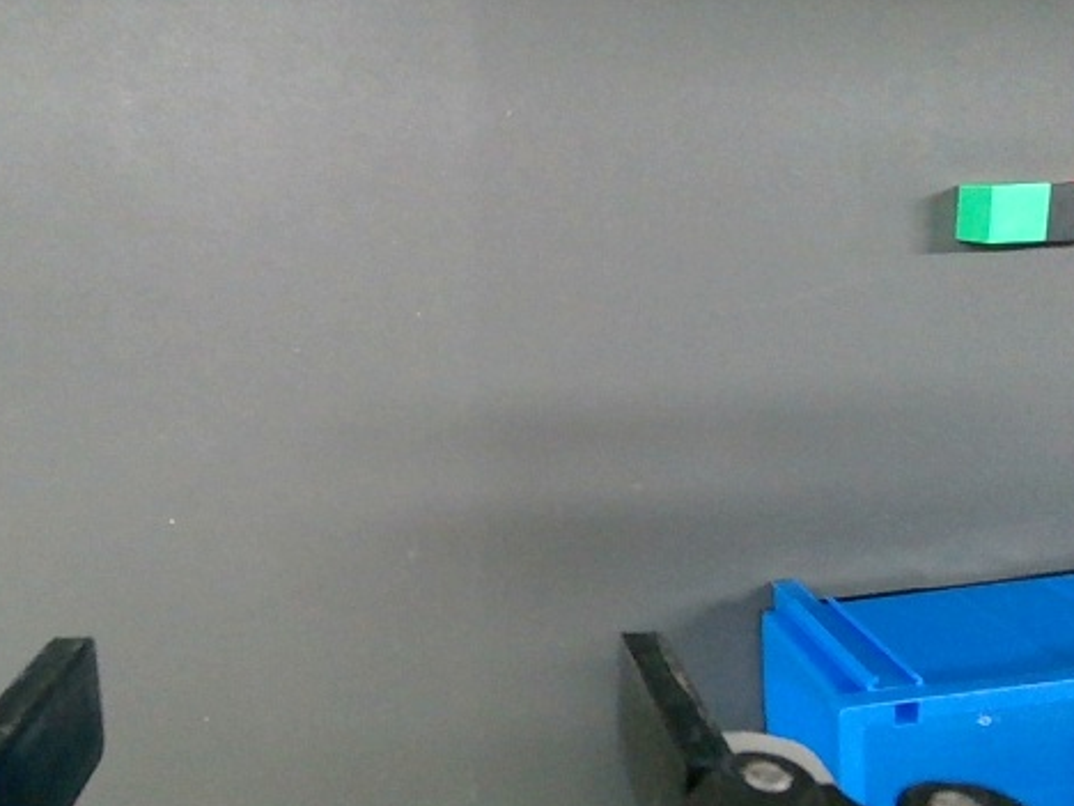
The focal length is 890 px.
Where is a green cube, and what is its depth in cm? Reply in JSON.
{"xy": [994, 212], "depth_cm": 53.0}
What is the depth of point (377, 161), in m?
0.548
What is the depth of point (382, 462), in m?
0.582
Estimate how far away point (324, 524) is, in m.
0.589
